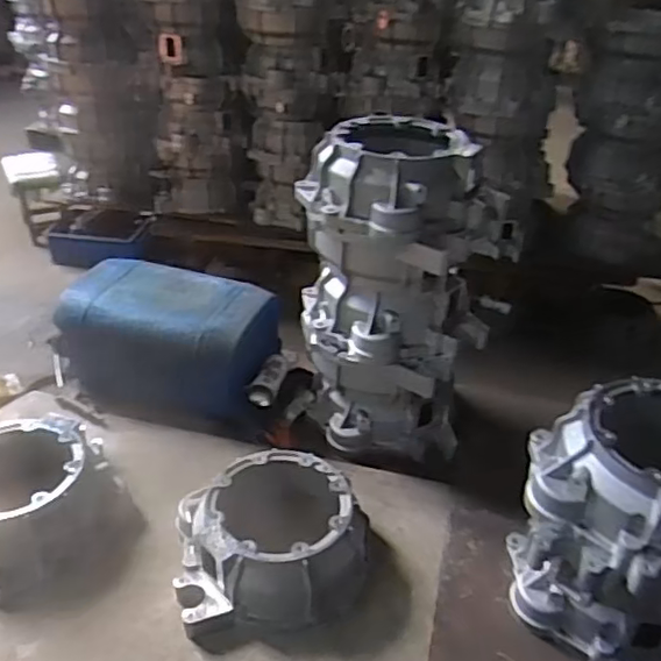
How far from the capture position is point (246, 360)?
5.017ft

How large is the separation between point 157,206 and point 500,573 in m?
2.08

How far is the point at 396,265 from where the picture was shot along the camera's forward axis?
1.25 metres

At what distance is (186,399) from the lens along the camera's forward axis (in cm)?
150.5

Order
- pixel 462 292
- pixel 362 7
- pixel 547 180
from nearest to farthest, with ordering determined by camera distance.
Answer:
pixel 462 292
pixel 362 7
pixel 547 180

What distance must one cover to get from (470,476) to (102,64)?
2089mm

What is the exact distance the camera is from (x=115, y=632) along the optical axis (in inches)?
41.20

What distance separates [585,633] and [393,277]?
676 millimetres

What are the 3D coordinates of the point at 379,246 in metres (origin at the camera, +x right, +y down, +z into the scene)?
(0.090, -0.153, 1.235)

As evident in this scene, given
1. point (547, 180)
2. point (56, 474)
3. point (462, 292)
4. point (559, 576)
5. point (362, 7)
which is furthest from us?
point (547, 180)

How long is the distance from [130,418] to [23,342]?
0.47 metres

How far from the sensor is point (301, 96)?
250.8 centimetres

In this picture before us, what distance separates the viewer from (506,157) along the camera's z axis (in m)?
2.41

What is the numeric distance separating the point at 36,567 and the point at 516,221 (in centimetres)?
204.9

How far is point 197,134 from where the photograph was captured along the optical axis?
2.60m

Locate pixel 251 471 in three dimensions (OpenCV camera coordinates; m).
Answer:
(-0.142, 0.255, 1.229)

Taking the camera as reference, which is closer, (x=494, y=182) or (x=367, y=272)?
(x=367, y=272)

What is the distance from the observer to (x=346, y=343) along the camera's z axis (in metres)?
1.37

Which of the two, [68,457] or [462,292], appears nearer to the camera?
[68,457]

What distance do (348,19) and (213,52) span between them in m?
0.50

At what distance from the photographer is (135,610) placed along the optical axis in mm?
1077

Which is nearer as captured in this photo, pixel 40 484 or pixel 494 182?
pixel 40 484

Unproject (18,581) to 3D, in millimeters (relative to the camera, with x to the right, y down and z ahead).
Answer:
(-517, 415, 1127)
